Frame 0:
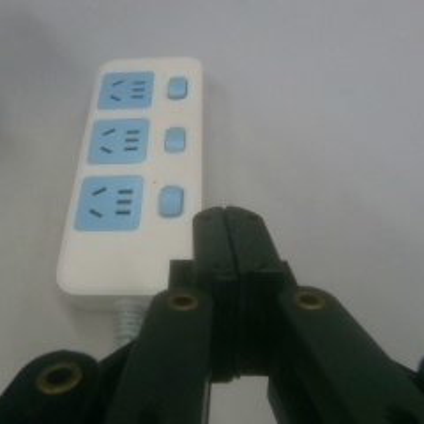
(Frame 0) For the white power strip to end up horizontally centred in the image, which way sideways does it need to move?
Right.
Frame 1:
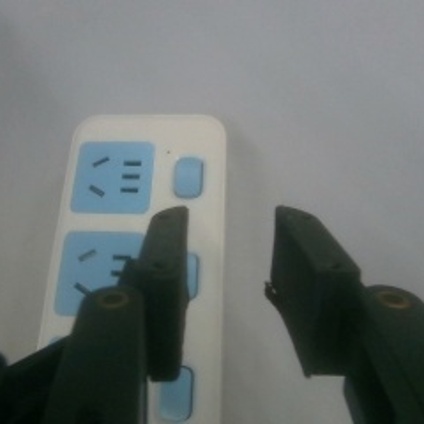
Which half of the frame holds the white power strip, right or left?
Left.
